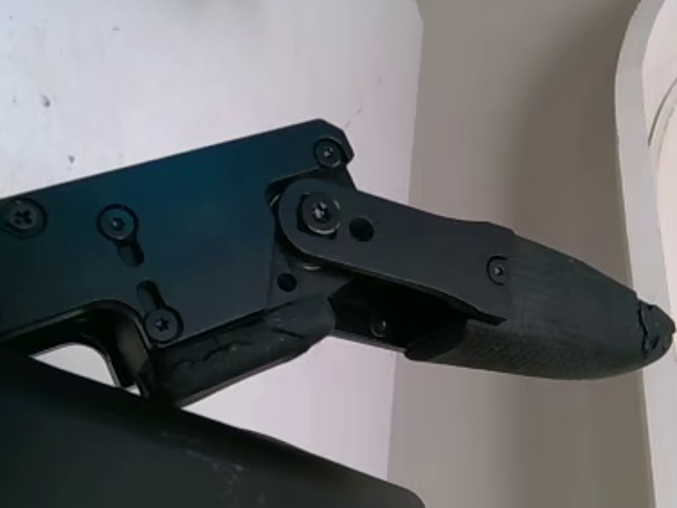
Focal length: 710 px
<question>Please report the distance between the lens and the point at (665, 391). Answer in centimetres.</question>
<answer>Around 68.8 cm.</answer>
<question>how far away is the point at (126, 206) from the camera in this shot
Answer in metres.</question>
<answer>Around 0.083 m.</answer>
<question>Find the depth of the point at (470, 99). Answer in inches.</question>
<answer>Around 40.4 in.</answer>
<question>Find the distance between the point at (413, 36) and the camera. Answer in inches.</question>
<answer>Around 41.2 in.</answer>
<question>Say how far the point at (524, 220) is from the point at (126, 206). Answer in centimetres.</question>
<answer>Around 86.9 cm.</answer>
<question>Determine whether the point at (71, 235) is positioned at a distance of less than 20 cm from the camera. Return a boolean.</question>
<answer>True</answer>
